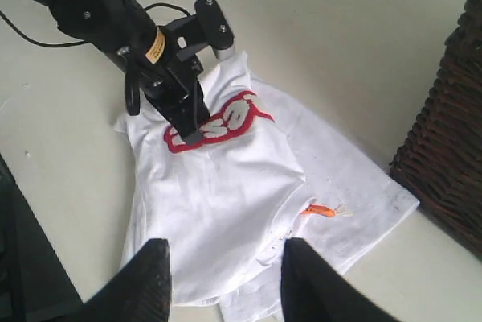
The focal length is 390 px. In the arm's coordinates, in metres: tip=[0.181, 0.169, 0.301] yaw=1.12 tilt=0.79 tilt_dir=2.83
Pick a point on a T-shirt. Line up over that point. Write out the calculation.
T-shirt: at (226, 189)
Going straight down, the gripper lands at: (258, 316)
Offset right in the picture: about -0.035 m
Offset up in the picture: about 0.136 m
Picture right, in the arm's axes = (cos(yaw), sin(yaw)) = (cos(1.12), sin(1.12)) = (0.436, 0.900)
Picture up, in the arm's axes = (-sin(yaw), cos(yaw)) = (-0.900, 0.436)
Move = offset right * picture right + offset up * picture up = -0.035 * (0.436, 0.900) + 0.136 * (-0.900, 0.436) = (-0.138, 0.028) m
Goal = tip + move = (0.181, 0.169) + (-0.138, 0.028) = (0.043, 0.197) m
Length of the move = sqrt((-0.138)^2 + 0.028^2) = 0.141 m
Lined up before moving (within 0.02 m)? 0.141 >= 0.02, so no
